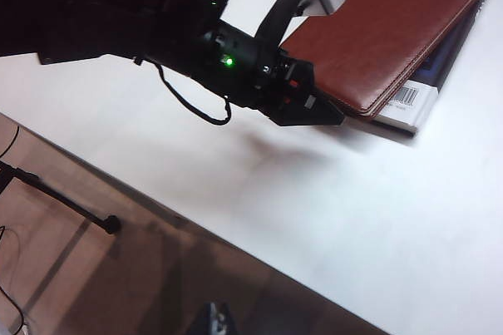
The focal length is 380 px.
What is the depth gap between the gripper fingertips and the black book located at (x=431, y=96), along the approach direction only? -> 12.6 inches
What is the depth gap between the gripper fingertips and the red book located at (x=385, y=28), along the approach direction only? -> 15.2 inches
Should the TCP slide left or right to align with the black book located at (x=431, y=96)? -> right
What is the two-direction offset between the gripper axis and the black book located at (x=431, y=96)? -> 7.7 inches to the right; 2.9 inches down
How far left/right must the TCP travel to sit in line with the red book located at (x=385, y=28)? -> 6.2 inches to the right
